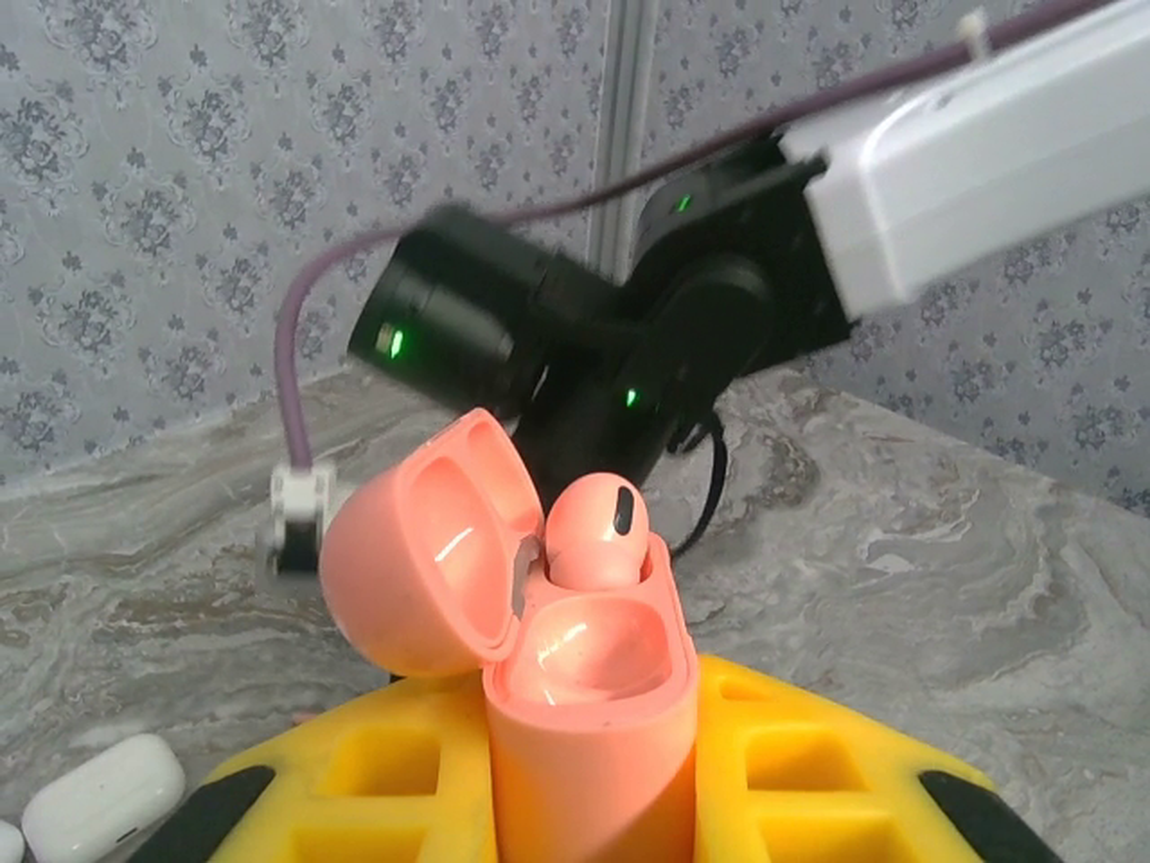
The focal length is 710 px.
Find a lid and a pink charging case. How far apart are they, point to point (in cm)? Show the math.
Lid: pixel (423, 551), depth ≈ 6.1 cm
Pink charging case: pixel (593, 712), depth ≈ 6.3 cm
Gap across the image ≈ 2.1 cm
Depth gap = 6.3 - 6.1 = 0.2 cm
Straight-line distance = √(gap across the image² + depth gap²) = √(2.1² + 0.2²) = 2.1 cm
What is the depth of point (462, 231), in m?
0.244
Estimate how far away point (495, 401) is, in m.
0.255
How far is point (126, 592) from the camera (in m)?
0.439
